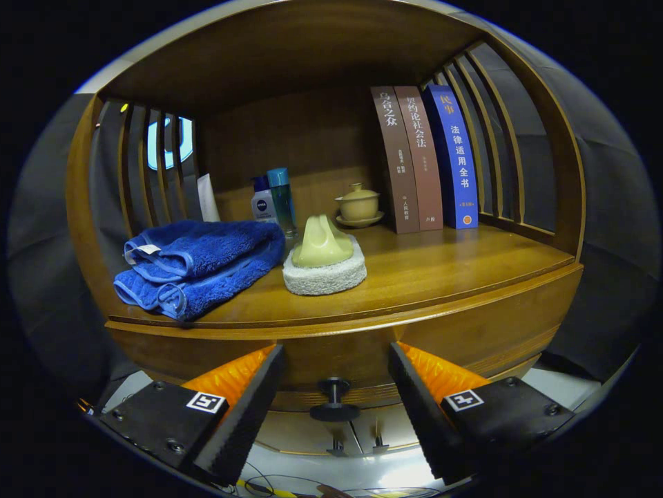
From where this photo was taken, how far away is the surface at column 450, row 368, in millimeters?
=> Its depth is about 88 millimeters.
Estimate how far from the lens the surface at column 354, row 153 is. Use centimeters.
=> 43.2 centimeters or so.
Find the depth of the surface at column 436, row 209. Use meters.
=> Close to 0.304 meters.
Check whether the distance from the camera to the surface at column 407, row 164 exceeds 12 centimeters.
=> Yes.
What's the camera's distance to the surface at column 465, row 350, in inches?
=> 4.9 inches or so.
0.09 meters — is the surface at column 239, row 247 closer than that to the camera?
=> No.
